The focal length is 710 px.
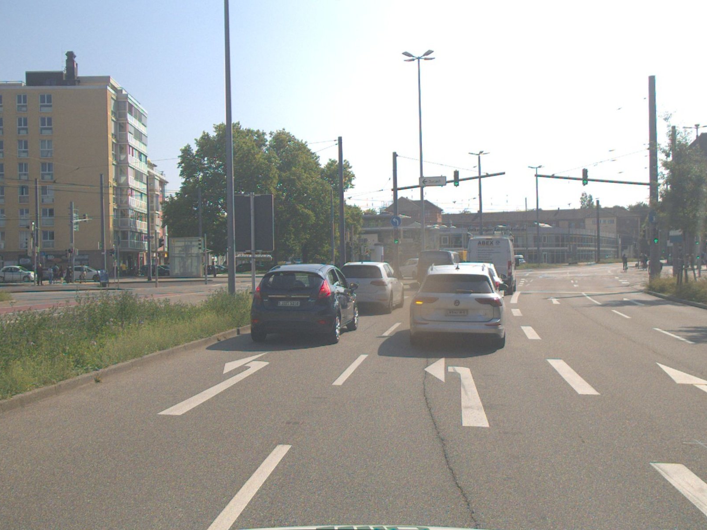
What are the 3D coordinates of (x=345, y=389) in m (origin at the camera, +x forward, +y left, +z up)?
(8.64, 0.09, -1.44)

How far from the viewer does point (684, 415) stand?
7.36 m

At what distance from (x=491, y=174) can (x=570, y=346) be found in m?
27.6

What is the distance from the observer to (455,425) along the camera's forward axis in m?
6.79

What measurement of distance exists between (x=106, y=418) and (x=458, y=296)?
690 cm

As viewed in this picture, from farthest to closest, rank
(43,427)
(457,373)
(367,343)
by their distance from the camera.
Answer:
(367,343) → (457,373) → (43,427)

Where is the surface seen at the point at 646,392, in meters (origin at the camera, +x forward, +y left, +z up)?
(8.66, -3.51, -1.46)

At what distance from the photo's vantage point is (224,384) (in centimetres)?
885

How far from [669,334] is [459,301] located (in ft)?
19.8

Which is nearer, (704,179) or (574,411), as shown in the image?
(574,411)

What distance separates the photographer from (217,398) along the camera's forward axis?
7975 millimetres

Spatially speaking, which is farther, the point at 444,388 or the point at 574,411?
the point at 444,388

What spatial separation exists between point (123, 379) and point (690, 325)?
13892 millimetres

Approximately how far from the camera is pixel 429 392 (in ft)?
27.4

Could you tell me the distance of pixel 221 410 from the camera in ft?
24.1

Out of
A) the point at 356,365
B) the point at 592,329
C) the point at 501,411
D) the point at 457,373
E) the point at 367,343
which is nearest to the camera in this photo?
the point at 501,411

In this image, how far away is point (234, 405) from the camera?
759 cm

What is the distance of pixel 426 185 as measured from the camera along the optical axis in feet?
131

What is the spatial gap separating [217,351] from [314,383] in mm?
3416

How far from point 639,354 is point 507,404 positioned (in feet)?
17.3

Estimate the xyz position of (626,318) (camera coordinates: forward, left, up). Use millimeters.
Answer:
(19408, -7343, -1366)

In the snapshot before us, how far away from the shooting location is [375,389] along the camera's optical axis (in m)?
8.61

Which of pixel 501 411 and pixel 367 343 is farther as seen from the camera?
pixel 367 343
